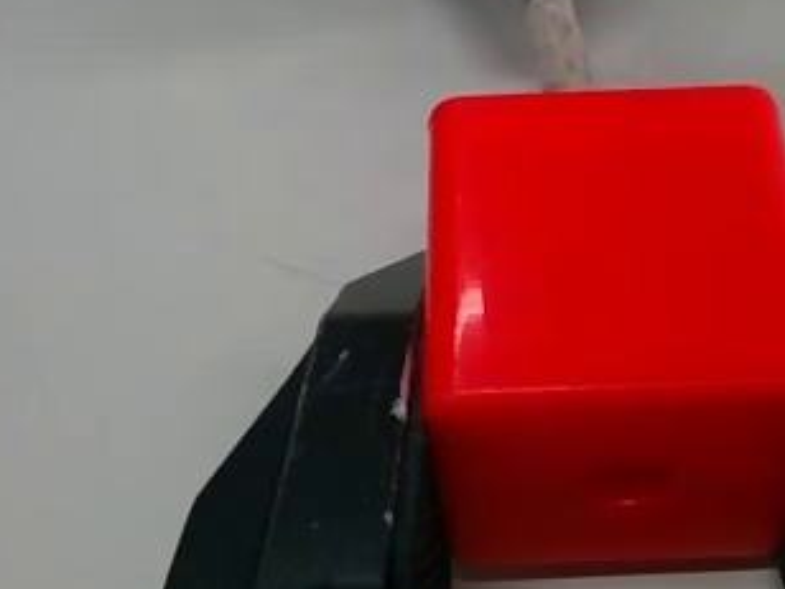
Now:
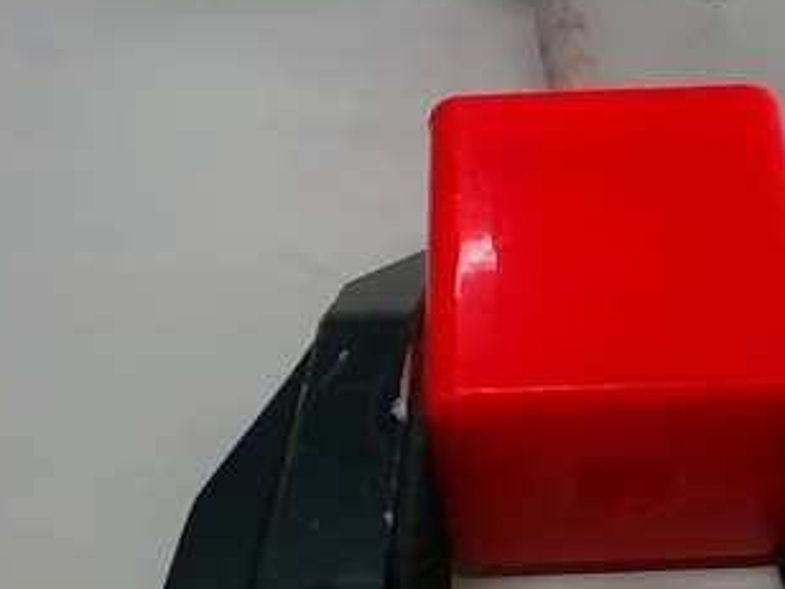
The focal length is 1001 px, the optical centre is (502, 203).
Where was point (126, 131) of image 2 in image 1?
[63, 115]
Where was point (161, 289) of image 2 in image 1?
[99, 274]
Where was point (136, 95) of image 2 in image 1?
[73, 78]
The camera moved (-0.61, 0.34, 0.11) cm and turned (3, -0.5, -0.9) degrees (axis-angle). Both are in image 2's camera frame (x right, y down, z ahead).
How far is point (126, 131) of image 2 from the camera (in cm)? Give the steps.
Match in image 1: (63, 115)
Lens distortion: small
Without the rotation = (63, 115) rotated by (-3, 0.5, 0.9) degrees = (76, 161)
Parallax in x = 76 - 126 = -50 px
Pixels from centre = 76 - 502 = -426 px
Depth = (focal length × move right - pixels from centre × move ahead) / parallax = (1001 × (-0.61) - (-426) × 0.11) / (-50) = (-610.61 - (-46.86)) / (-50) = -563.75 / (-50) = 11.3 cm
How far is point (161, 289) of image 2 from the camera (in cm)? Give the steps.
Match in image 1: (99, 274)
Lens distortion: small
Without the rotation = (99, 274) rotated by (-3, 0.5, 0.9) degrees = (106, 320)
Parallax in x = 106 - 161 = -55 px
Pixels from centre = 106 - 502 = -396 px
Depth = (focal length × move right - pixels from centre × move ahead) / parallax = (1001 × (-0.61) - (-396) × 0.11) / (-55) = (-610.61 - (-43.56)) / (-55) = -567.05 / (-55) = 10.3 cm
